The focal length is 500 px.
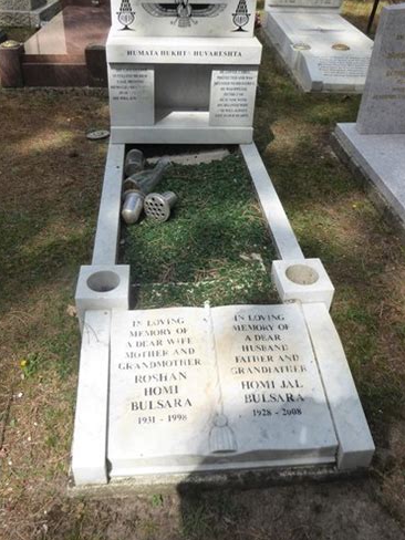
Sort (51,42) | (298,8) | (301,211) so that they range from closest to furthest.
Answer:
(301,211), (51,42), (298,8)

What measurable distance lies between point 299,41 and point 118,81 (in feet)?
14.2

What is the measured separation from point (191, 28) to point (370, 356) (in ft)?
10.6

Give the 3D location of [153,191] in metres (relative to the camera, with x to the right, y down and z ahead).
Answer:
(-0.43, -0.68, 4.31)

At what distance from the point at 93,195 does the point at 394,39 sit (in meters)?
3.14

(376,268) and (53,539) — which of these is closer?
(53,539)

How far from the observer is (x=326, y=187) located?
4.81 meters

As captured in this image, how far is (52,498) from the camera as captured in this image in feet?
7.79

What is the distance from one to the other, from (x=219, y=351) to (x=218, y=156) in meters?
2.77

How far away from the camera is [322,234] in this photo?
416 centimetres

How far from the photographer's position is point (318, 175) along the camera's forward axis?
5005 mm

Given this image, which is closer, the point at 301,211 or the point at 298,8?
the point at 301,211

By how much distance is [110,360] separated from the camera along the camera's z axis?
2.67 m

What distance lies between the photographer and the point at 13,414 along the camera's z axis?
8.91 ft

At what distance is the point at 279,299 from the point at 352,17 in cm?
923

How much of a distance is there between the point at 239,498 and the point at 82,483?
74 centimetres

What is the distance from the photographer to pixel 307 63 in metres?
6.96

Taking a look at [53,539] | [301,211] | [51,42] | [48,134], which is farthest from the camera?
[51,42]

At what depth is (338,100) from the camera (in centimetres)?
667

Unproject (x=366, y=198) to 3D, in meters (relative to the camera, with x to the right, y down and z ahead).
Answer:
(1.52, -0.67, 4.64)

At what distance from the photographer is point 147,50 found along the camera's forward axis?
4.29m

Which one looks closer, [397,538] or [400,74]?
[397,538]

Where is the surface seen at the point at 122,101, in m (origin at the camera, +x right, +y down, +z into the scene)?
(-0.76, -1.60, 4.62)
